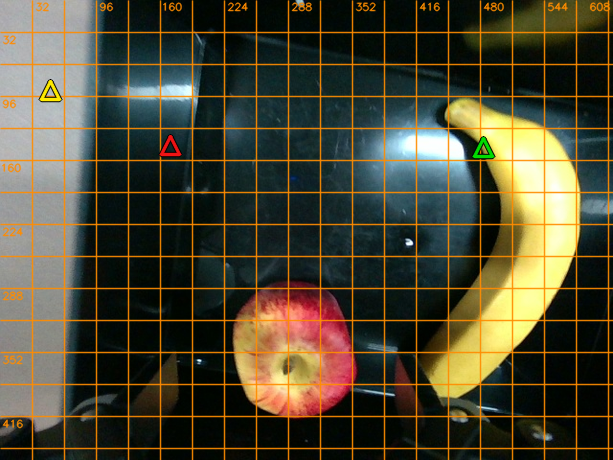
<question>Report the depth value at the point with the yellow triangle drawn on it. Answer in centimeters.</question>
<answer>Looks like 23 cm.</answer>
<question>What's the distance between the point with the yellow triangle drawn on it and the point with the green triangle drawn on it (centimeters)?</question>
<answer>Roughly 27 cm in a straight line.</answer>
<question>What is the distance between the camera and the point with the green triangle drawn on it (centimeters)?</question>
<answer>Its depth is about 22 cm.</answer>
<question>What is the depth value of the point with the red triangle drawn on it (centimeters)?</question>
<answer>21 cm from the camera.</answer>
